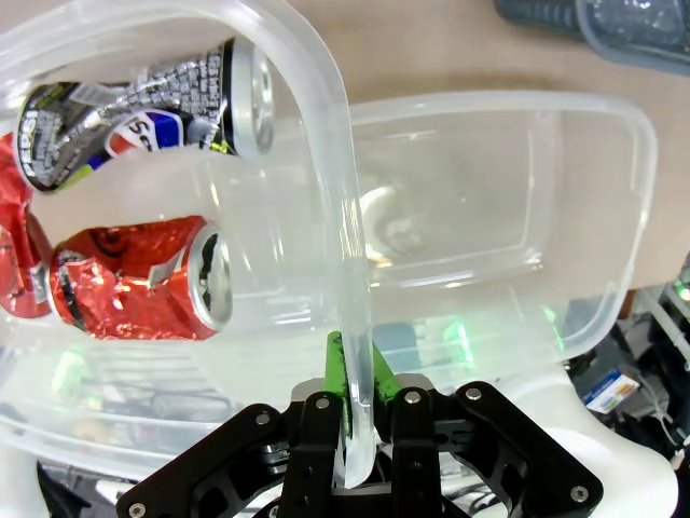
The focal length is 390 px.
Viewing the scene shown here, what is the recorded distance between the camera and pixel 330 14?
225 millimetres

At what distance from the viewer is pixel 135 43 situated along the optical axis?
20.0 centimetres

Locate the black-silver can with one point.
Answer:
(151, 103)

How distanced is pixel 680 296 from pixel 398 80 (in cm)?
204.1

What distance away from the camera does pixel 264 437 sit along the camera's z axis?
9.4cm

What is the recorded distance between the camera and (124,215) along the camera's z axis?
11.19 inches

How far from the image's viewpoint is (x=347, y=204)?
0.123m

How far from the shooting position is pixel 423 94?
25.9 centimetres

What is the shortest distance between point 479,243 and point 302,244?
0.507 feet

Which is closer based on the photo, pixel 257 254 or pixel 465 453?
pixel 465 453

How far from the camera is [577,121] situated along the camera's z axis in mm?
268

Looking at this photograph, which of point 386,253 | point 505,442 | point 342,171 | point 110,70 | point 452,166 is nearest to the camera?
point 505,442

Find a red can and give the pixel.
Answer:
(128,291)

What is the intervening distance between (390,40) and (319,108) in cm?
17.1

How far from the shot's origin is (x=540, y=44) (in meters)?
0.234

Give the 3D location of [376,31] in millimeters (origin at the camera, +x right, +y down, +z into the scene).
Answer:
(21, -159, 233)

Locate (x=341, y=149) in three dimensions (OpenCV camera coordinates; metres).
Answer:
(-0.001, -0.036, 0.116)

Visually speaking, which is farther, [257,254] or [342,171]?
[257,254]

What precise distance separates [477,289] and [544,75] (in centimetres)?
20.5
